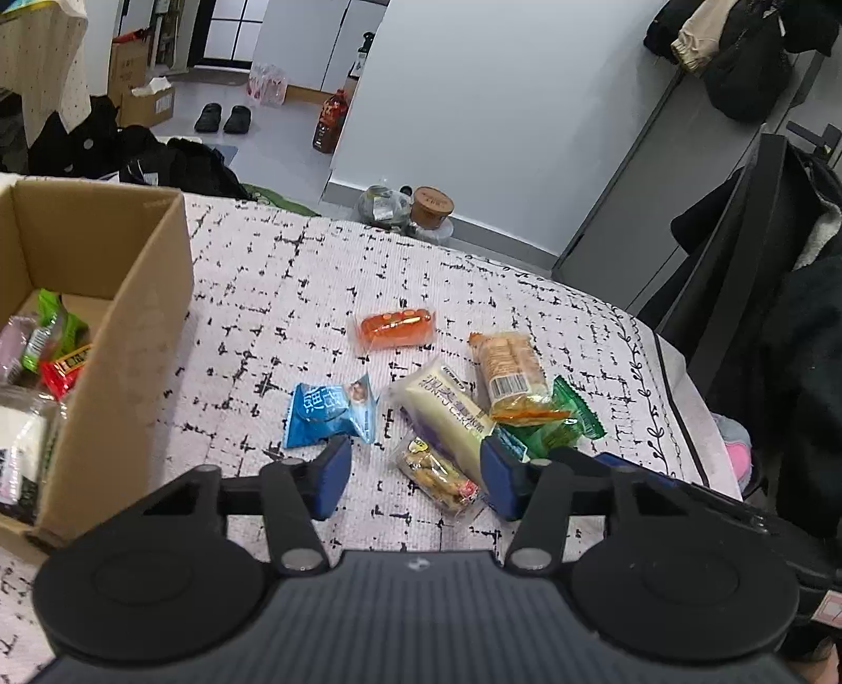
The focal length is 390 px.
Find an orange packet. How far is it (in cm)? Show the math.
Pixel: (395, 329)
Opposite edges: (392, 311), (396, 348)
Span in the image = sqrt((396 - 392)**2 + (348 - 311)**2) = 37 px
Real span ~ 2.6 cm
Distance = focal length * real span / span in the image = 390 * 2.6 / 37 = 27.4 cm
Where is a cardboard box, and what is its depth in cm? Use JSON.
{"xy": [132, 337], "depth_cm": 14.1}
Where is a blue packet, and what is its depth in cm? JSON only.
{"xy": [329, 413], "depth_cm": 20.9}
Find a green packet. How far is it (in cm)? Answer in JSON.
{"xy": [566, 426], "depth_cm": 24.3}
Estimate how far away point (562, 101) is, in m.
1.00
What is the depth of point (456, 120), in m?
1.09
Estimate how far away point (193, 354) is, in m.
0.23
